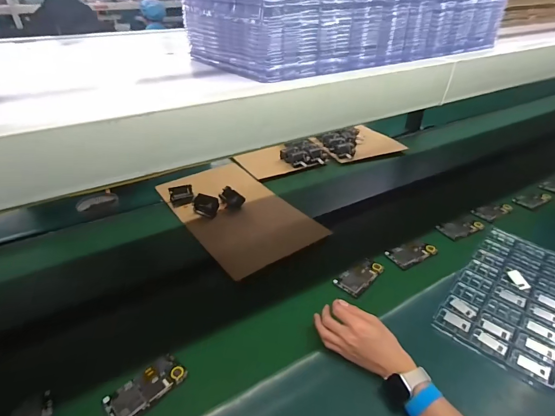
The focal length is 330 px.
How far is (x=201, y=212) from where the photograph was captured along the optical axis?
0.918 meters

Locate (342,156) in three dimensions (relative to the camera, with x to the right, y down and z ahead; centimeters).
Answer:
(23.7, -18.8, 121.9)

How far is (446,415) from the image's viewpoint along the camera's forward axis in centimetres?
45.7

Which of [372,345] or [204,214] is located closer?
[372,345]

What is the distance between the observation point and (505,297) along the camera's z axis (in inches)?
27.02

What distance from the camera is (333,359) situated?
1.817ft

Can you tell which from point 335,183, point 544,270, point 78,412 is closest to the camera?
point 78,412

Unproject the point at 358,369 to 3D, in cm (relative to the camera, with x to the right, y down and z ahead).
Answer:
(13.4, 27.0, 54.6)

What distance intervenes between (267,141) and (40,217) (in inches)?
37.92

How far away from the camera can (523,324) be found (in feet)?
2.072

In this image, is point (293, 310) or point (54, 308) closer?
point (293, 310)

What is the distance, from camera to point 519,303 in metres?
0.673

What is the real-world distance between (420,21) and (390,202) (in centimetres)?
65.1

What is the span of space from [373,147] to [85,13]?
101.7 cm

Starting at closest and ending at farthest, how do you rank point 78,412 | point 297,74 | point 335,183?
point 297,74
point 78,412
point 335,183

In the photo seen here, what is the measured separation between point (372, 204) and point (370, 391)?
0.559 m

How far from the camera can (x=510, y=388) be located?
0.547m

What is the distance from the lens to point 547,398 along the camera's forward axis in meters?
0.527

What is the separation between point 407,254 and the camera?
794 millimetres

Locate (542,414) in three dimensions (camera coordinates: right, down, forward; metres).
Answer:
(0.403, 0.315, 0.506)

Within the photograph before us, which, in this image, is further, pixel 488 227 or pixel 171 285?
pixel 488 227

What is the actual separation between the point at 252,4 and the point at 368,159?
1.000 m
